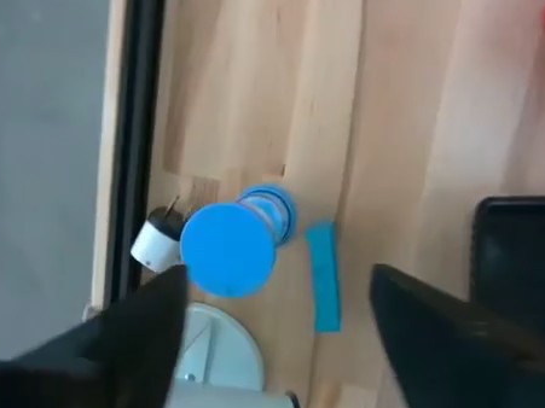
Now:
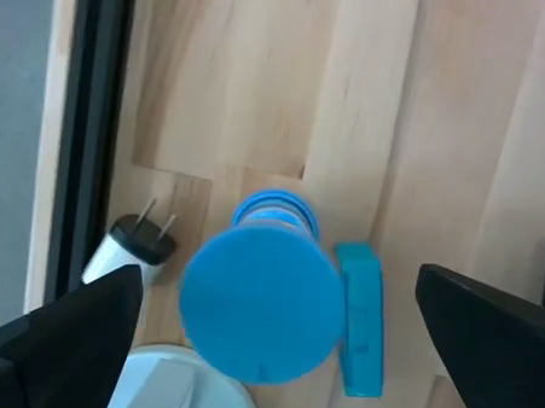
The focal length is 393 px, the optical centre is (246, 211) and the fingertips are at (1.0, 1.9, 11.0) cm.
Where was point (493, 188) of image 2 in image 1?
[428, 173]
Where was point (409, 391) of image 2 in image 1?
[362, 325]
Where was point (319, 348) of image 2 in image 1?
[259, 272]
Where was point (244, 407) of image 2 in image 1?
[247, 344]
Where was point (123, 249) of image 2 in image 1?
[157, 230]
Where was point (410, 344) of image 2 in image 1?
[360, 291]
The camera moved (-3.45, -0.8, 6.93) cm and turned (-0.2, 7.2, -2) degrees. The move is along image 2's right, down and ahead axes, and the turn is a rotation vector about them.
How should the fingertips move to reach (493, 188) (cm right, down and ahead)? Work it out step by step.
Same point in image 1: (428, 173)
Lens distortion: small
Corrected for the turn = (428, 173) rotated by (0.2, -7.2, 2) degrees = (372, 179)
Parallax in x = 372 - 493 = -121 px
Pixels from centre = 372 - 246 = 126 px
Depth = (focal length * move right - pixels from centre * move ahead) / parallax = (393 * (-3.45) - 126 * 6.93) / (-121) = (-1355.85 - 873.18) / (-121) = -2229.03 / (-121) = 18.4 cm
Right of the camera = (x - centre x) * depth / focal length = (493 - 246) * 18.4 / 393 = 11.6 cm
Down from the camera = (y - centre y) * depth / focal length = (188 - 211) * 18.4 / 393 = -1.1 cm
Offset = (right, down, depth) - fingertips = (11.6, -1.1, 18.4) - (1.0, 1.9, 11.0) = (10.6, -3.0, 7.4) cm
Between the fingers? no
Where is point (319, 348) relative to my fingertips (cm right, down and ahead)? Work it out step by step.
Same point in image 1: (259, 272)
Lens distortion: small
Corrected for the turn = (259, 272) rotated by (0.2, -7.2, 2) degrees = (207, 270)
Parallax in x = 207 - 319 = -112 px
Pixels from centre = 207 - 246 = -39 px
Depth = (focal length * move right - pixels from centre * move ahead) / parallax = (393 * (-3.45) - (-39) * 6.93) / (-112) = (-1355.85 - (-270.27)) / (-112) = -1085.58 / (-112) = 9.7 cm
Right of the camera = (x - centre x) * depth / focal length = (319 - 246) * 9.7 / 393 = 1.8 cm
Down from the camera = (y - centre y) * depth / focal length = (348 - 211) * 9.7 / 393 = 3.4 cm
Offset = (right, down, depth) - fingertips = (1.8, 3.4, 9.7) - (1.0, 1.9, 11.0) = (0.8, 1.5, -1.3) cm
Between the fingers? maybe
